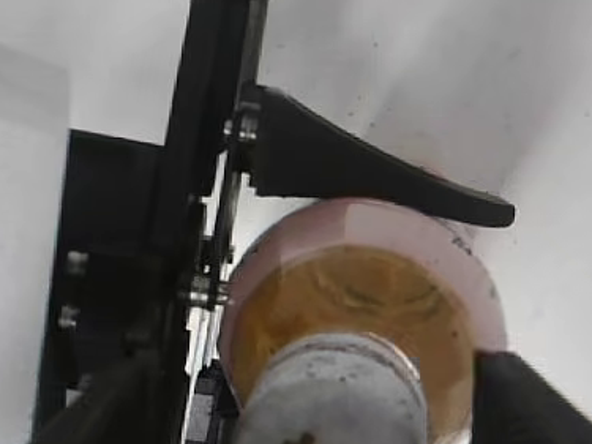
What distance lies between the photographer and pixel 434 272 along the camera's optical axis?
0.503ft

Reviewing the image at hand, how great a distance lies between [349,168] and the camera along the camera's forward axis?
18.5 cm

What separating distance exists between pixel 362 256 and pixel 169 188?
0.160 feet

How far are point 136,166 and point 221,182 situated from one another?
0.98 inches

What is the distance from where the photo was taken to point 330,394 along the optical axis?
0.361 ft

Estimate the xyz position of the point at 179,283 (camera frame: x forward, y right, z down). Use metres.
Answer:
(0.173, -0.026, 0.014)

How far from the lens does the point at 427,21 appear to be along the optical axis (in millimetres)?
320

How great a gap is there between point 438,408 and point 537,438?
0.178ft

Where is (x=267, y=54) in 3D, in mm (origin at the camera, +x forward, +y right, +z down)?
(333, -12, -71)

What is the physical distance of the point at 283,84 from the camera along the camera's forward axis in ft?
1.095

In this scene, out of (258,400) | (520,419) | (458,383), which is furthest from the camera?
(458,383)

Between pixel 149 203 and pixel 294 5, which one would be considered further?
pixel 294 5

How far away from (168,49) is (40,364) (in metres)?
0.239

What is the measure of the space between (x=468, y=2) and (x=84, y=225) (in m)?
0.206

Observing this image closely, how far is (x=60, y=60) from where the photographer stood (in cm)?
34.9

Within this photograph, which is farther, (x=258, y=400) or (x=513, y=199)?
(x=513, y=199)

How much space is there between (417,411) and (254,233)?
231 millimetres

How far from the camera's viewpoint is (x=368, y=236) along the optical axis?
0.517 ft

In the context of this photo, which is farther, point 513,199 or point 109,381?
point 513,199

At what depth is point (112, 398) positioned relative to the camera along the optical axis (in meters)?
0.101

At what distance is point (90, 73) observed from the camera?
13.66 inches

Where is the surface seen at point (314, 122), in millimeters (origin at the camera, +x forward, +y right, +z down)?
(181, 4, -23)

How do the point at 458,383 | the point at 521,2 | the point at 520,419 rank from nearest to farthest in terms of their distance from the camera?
the point at 520,419
the point at 458,383
the point at 521,2
